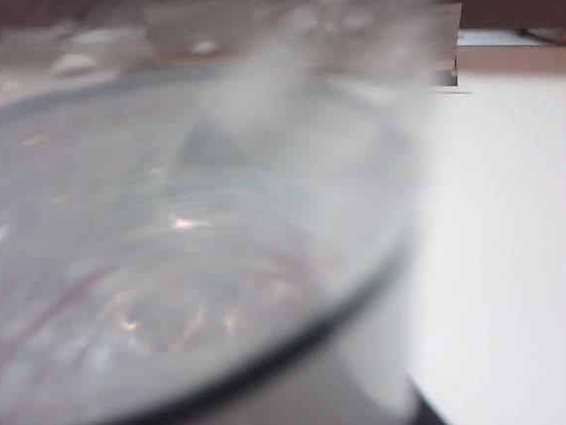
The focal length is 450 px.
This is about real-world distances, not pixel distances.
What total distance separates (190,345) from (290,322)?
44 mm

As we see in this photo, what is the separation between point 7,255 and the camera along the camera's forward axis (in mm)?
270

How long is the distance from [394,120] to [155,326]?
25.7cm

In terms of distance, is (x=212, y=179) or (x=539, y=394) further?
(x=212, y=179)

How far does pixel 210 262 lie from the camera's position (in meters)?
0.239

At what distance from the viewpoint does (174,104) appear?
0.452m

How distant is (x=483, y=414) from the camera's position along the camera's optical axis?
0.155m

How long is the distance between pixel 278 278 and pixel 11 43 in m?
0.690

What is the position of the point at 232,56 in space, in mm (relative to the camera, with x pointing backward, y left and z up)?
(-571, 65, 199)

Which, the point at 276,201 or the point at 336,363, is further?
the point at 276,201

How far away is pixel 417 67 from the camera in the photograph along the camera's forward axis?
0.484 metres

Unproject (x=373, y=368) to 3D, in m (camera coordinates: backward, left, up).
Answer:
(-0.175, -0.035, -0.060)

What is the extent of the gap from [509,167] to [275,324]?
7.72 inches

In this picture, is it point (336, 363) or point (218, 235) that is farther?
point (218, 235)

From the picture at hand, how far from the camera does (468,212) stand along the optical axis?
0.837 ft

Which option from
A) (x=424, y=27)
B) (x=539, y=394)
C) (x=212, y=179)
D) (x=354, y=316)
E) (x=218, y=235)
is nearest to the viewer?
(x=539, y=394)

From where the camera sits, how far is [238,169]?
325 mm

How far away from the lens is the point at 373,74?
0.479 metres

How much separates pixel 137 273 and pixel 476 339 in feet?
0.550

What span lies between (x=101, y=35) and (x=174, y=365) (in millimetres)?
586

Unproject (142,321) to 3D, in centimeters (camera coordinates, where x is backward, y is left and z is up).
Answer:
(-21.2, 6.6, -5.1)

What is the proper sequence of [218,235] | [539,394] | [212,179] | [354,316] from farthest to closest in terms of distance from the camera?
[212,179] → [218,235] → [354,316] → [539,394]

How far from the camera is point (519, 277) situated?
0.209 meters
